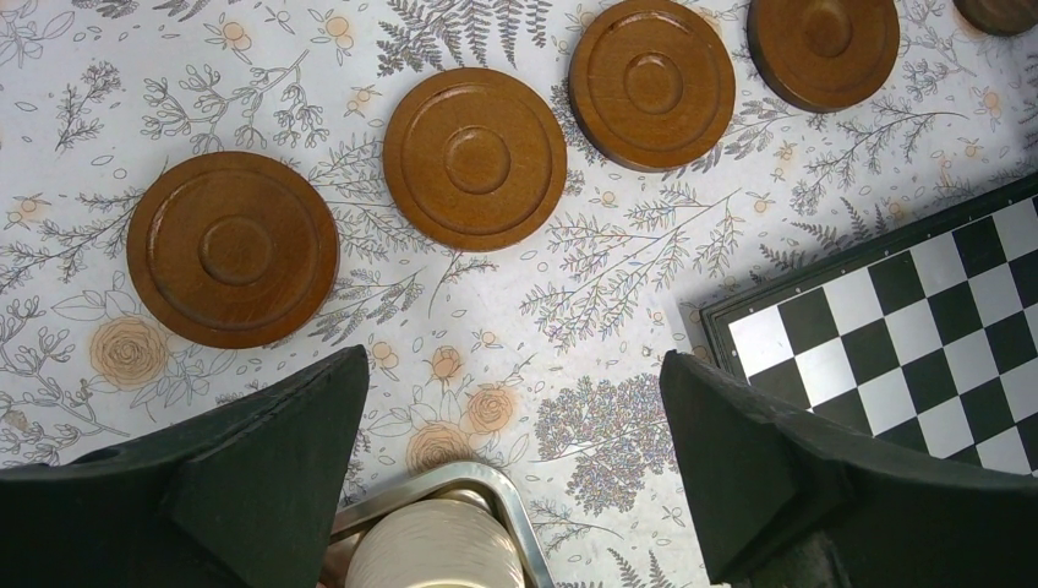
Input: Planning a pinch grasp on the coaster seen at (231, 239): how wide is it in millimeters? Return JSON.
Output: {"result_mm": 109}
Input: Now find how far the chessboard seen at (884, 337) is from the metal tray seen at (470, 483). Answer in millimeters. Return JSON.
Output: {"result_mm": 286}
